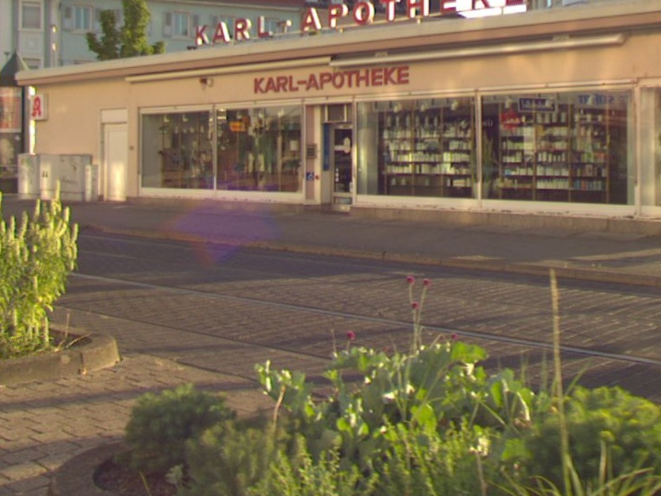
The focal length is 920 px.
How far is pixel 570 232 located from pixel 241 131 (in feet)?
34.8

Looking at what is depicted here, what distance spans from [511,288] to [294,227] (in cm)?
891

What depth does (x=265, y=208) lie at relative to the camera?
22368mm

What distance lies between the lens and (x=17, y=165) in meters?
35.2

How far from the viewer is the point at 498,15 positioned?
17.1 metres

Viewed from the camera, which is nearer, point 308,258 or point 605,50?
point 308,258

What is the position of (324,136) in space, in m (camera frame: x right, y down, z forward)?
(-0.13, -2.57, 21.50)

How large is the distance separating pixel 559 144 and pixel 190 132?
24519 mm

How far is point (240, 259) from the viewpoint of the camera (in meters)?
13.7

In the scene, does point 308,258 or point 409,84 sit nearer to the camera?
point 308,258

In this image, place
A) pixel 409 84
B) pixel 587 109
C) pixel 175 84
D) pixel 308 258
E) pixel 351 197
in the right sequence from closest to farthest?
pixel 308 258 < pixel 409 84 < pixel 351 197 < pixel 175 84 < pixel 587 109

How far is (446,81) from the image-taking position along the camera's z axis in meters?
18.4

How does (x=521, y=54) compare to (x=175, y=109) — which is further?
(x=175, y=109)

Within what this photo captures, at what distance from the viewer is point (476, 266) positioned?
467 inches

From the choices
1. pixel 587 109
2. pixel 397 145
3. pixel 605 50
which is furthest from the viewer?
pixel 397 145

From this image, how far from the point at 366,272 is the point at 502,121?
3618 centimetres

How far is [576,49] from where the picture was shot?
1640 cm

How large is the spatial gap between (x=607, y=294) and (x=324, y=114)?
12548 millimetres

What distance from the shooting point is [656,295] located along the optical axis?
386 inches

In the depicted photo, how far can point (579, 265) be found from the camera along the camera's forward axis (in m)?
11.8

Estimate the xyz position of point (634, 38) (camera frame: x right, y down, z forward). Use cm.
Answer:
(535, -355, 1560)

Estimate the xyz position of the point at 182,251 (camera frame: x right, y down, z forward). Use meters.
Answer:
(-2.36, 0.03, 14.86)

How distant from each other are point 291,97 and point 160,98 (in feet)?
16.9
